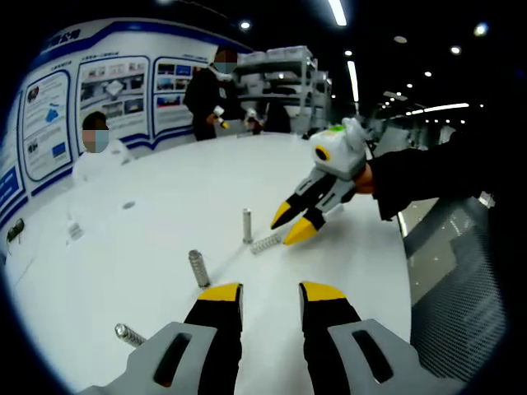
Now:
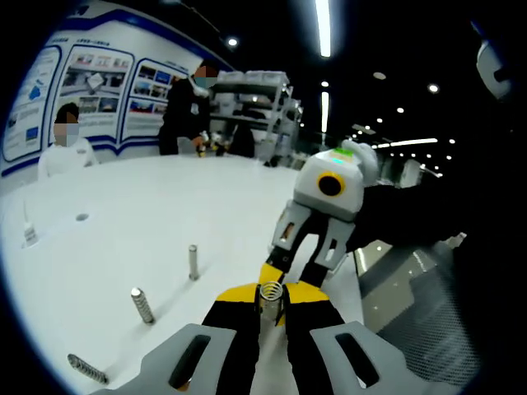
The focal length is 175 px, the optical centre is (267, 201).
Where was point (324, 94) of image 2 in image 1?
[349, 63]
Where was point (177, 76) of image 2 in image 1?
[197, 67]
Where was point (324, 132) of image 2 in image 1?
[356, 101]
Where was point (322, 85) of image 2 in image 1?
[346, 55]
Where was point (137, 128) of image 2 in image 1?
[169, 121]
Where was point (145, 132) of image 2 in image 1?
[177, 124]
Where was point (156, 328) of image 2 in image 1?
hidden
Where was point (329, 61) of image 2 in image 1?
[347, 28]
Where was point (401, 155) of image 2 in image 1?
[436, 121]
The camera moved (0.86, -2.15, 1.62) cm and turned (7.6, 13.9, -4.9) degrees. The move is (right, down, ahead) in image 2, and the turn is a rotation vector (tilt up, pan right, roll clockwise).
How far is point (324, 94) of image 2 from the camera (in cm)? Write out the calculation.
In image 1: (349, 63)
Lens distortion: too large to triangulate
Depth by eye ~ 380.9 cm
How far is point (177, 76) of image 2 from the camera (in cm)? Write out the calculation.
In image 1: (197, 67)
Lens distortion: too large to triangulate
Depth by eye ~ 177.8 cm
